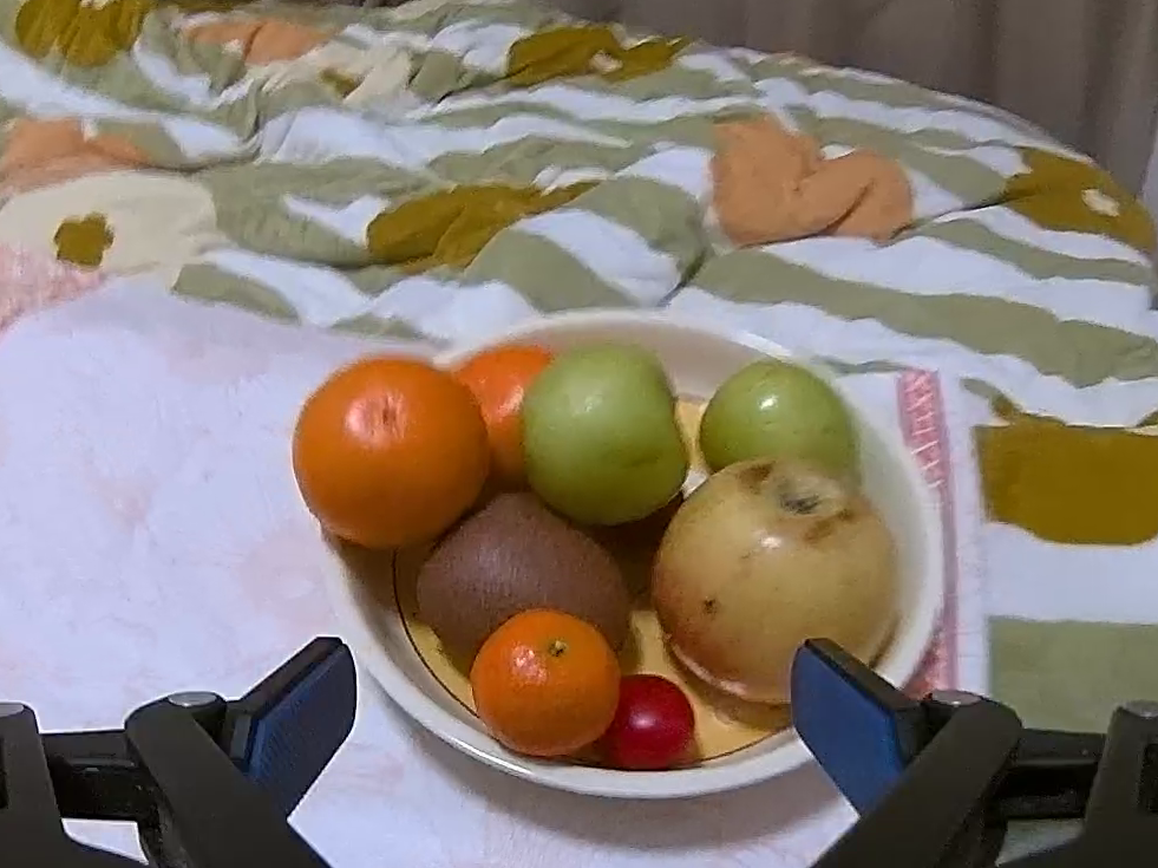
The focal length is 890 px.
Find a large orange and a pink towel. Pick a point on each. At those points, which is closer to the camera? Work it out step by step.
Large orange: at (391, 451), depth ≈ 24.4 cm
Pink towel: at (59, 545), depth ≈ 30.3 cm
Comparison: 24.4 < 30.3
Answer: large orange
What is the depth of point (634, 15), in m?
1.33
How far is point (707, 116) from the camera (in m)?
0.95
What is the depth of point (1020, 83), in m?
1.20
